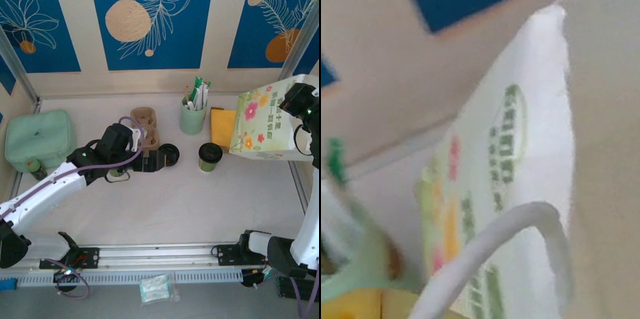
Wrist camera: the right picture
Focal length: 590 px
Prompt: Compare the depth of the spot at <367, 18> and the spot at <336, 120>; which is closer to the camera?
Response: The spot at <367, 18>

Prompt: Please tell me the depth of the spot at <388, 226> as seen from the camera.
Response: 721 mm

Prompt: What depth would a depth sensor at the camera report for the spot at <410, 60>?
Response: 712 mm

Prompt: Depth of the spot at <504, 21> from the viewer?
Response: 713 mm

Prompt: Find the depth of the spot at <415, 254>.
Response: 688 mm

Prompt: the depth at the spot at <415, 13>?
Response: 664 mm

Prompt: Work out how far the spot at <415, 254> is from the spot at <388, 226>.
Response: 57 mm

